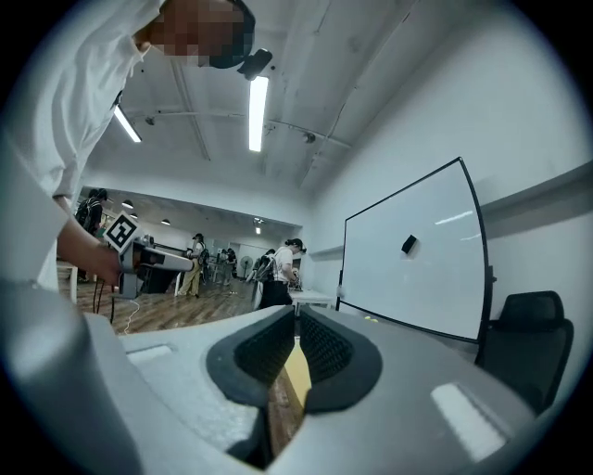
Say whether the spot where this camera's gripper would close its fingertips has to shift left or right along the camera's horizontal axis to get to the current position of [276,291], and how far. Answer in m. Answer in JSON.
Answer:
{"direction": "left", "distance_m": 0.253}

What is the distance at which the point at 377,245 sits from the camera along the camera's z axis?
3.384 ft

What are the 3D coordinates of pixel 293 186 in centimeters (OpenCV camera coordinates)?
(-5.7, -137.5, 358.3)

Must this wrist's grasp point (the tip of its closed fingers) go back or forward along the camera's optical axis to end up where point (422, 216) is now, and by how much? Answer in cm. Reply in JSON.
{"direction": "forward", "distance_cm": 57.0}

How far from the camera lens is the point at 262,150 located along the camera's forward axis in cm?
263.1

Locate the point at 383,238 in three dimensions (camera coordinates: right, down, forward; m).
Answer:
(0.679, 0.000, 0.984)

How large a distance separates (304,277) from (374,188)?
93.05 inches

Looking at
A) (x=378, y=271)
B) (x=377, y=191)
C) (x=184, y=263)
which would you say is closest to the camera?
(x=184, y=263)

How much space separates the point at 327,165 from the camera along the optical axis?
2.612 metres

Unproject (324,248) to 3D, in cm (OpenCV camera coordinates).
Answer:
(51.2, 16.2, 241.0)

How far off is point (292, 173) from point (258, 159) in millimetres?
903

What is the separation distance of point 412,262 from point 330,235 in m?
1.607

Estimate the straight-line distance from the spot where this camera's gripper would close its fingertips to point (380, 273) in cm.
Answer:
108.1

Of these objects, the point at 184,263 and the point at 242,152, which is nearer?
the point at 184,263

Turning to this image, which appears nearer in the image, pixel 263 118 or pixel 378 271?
pixel 378 271

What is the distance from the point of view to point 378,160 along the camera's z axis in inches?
53.20

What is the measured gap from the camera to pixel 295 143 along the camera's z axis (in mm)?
2343

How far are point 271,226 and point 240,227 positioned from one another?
1.150 meters

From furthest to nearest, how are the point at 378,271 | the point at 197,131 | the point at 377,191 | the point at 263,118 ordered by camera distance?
the point at 197,131
the point at 263,118
the point at 377,191
the point at 378,271

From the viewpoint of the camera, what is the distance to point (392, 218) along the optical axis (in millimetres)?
921

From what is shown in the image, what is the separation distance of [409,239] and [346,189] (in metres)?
1.462

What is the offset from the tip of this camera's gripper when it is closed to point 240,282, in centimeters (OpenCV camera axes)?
(-204.3, 157.5, 481.8)

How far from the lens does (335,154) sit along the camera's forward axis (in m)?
2.283

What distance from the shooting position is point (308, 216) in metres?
3.533

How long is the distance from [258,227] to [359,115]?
4527 mm

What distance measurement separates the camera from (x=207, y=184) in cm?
304.5

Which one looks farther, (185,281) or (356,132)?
(185,281)
